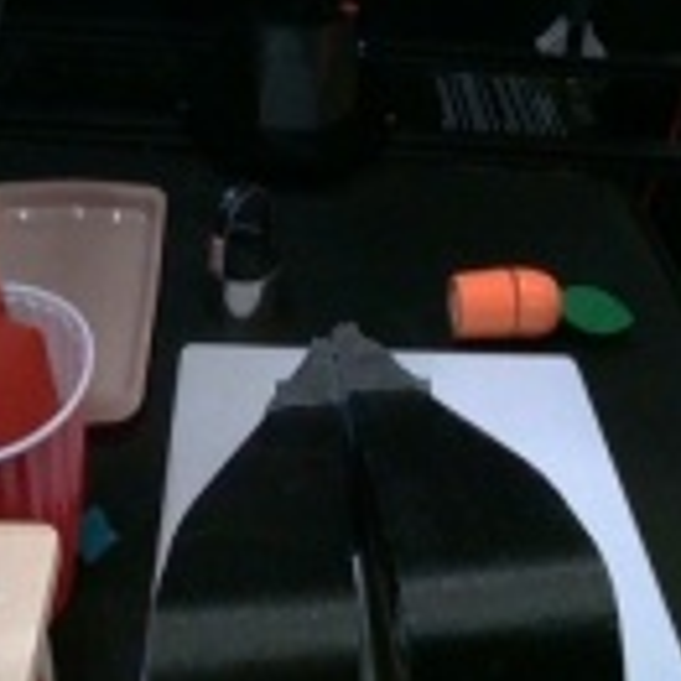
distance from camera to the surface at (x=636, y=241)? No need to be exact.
around 0.67 m
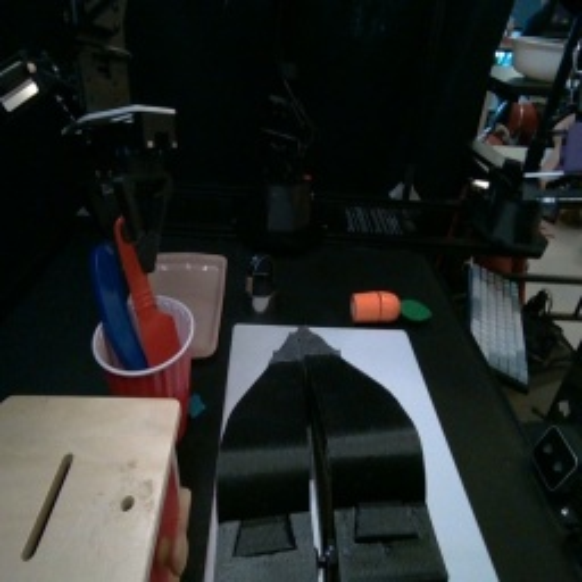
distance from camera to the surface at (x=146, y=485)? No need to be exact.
around 0.24 m
